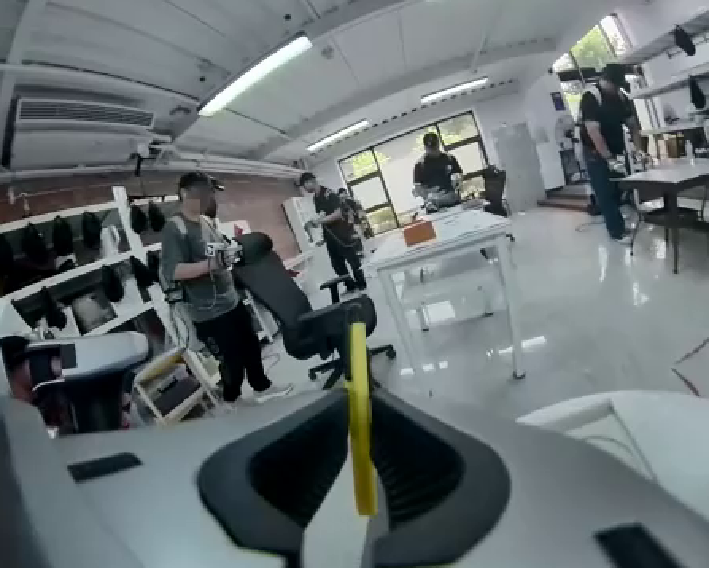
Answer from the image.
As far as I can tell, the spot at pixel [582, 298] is 1.3 m from the camera.
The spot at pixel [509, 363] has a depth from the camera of 1.1 m.
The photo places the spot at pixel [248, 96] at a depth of 2.3 m.
